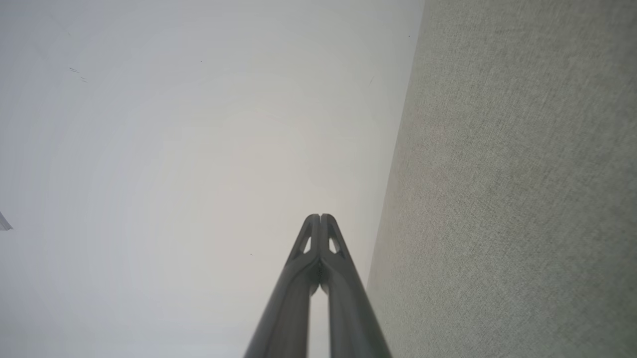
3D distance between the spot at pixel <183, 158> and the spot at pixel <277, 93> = 0.255 meters.
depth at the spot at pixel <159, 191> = 0.569 meters.
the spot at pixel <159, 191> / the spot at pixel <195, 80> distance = 0.274 meters.
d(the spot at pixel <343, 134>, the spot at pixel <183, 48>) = 0.351 meters.
